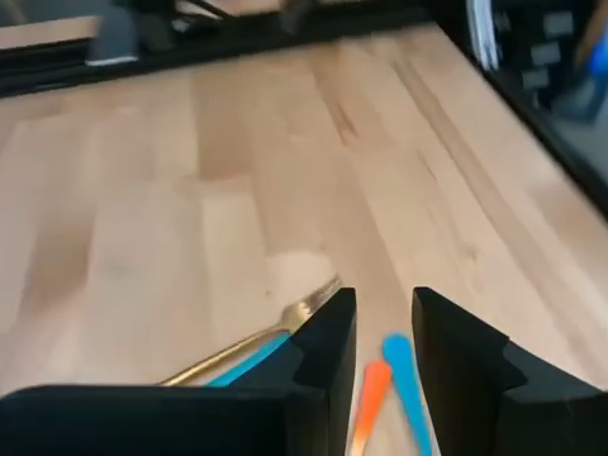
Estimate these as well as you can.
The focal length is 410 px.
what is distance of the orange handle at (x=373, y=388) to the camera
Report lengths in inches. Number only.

10

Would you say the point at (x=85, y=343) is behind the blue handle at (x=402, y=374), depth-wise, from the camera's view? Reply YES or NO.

YES

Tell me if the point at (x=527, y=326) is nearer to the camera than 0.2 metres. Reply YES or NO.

NO

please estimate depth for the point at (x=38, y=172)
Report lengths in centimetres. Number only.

42

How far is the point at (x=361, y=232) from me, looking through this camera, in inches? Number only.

13

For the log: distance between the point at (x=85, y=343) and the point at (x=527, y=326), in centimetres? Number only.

31

